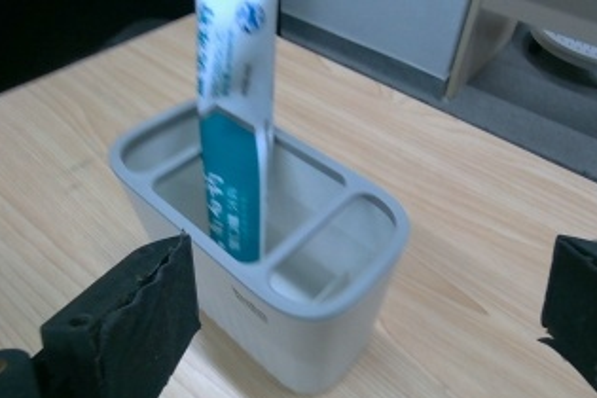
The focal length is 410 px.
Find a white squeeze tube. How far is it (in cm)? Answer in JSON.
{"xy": [235, 38], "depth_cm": 17.7}
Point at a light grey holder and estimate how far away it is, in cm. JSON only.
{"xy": [292, 302], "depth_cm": 15.8}
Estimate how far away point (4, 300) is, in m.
0.27
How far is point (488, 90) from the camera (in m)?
1.49
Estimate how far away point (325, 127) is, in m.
0.40
